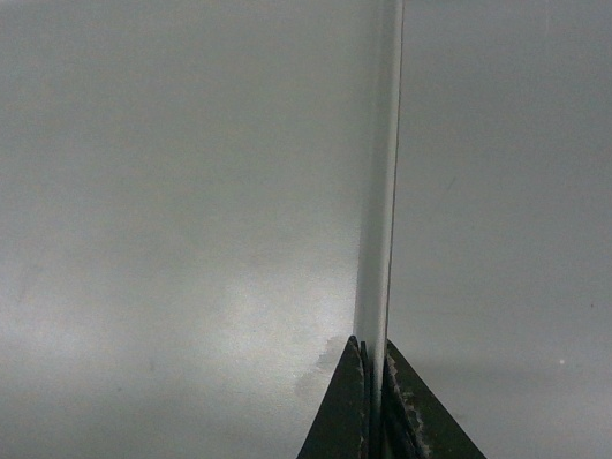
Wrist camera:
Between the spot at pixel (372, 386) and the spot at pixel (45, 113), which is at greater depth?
the spot at pixel (45, 113)
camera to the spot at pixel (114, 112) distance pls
approx. 167 millimetres
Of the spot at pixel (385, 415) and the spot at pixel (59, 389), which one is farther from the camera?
the spot at pixel (59, 389)
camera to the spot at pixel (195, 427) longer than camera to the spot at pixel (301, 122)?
no
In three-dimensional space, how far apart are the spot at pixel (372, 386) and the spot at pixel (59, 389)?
approx. 90 millimetres
